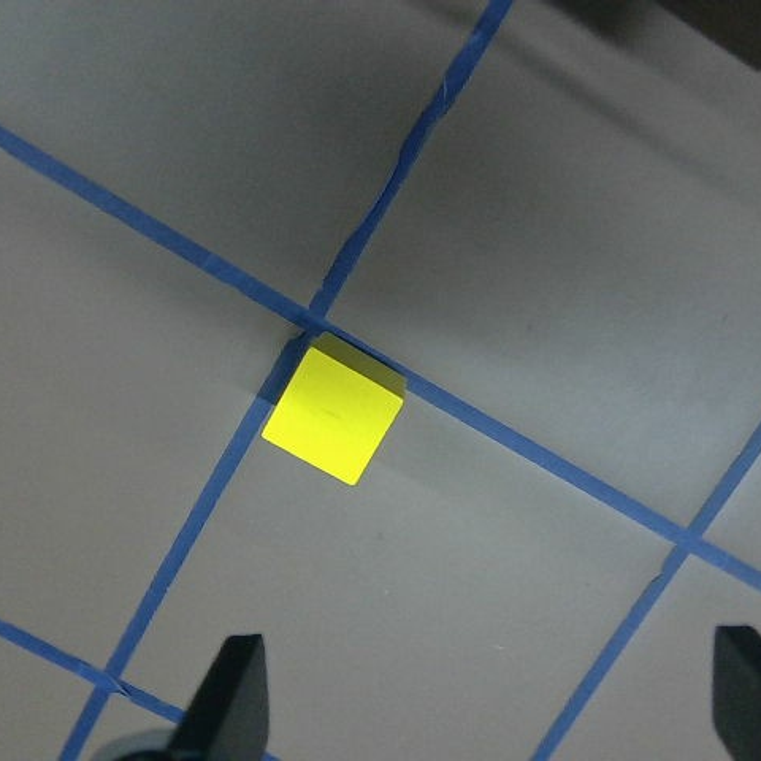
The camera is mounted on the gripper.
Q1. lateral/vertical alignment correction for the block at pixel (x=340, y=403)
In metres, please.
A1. left: 0.05 m, then up: 0.03 m

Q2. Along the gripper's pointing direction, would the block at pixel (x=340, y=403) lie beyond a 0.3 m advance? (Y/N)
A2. N

